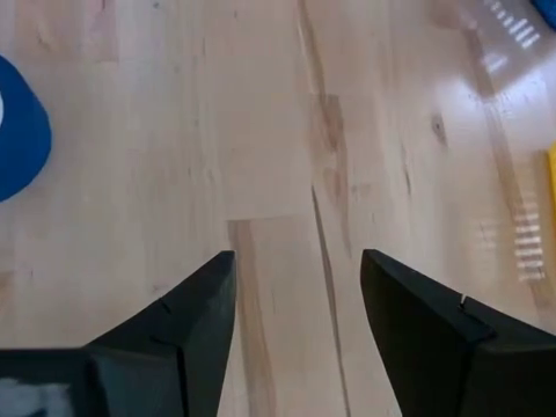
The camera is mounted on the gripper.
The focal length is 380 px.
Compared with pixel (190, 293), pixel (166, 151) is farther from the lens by 9.5cm.
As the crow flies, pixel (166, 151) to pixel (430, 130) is 14.6cm.
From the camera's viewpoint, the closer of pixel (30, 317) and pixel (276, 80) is pixel (30, 317).
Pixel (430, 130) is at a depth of 21.6cm.
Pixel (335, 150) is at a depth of 19.7cm.
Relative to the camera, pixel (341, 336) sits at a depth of 17.7cm.
